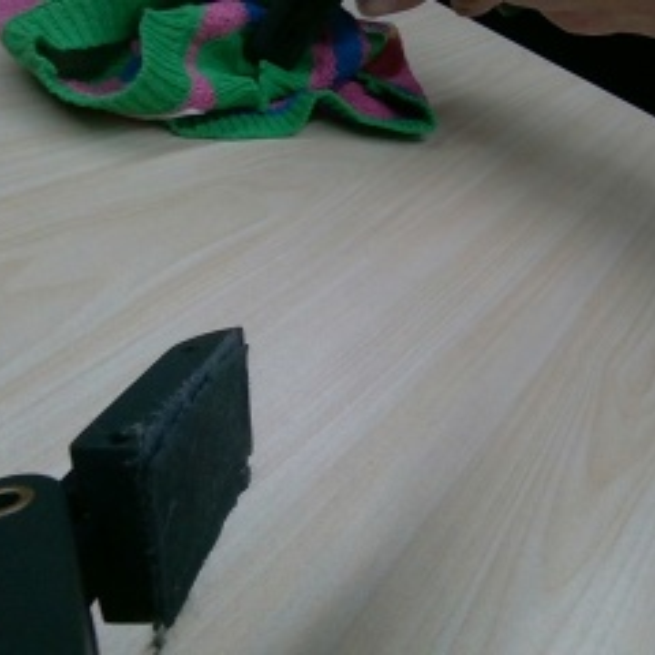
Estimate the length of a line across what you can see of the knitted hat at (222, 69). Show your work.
True size ~ 18.6 cm
Edges: (28, 69), (408, 69)
Size in the image = 408 - 28 = 380 px
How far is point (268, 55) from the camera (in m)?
0.276
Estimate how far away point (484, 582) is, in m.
0.162
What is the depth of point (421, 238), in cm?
26.2
